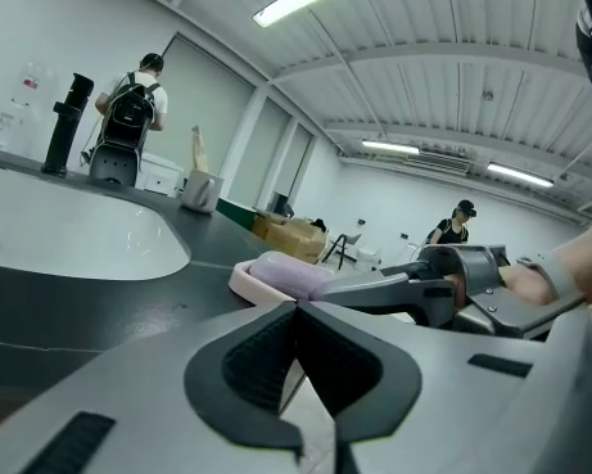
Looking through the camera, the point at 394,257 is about 4.3 m away.
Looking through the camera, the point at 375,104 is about 2.7 m away.
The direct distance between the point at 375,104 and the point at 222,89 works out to 2.6 m.
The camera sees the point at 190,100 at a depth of 2.2 m.
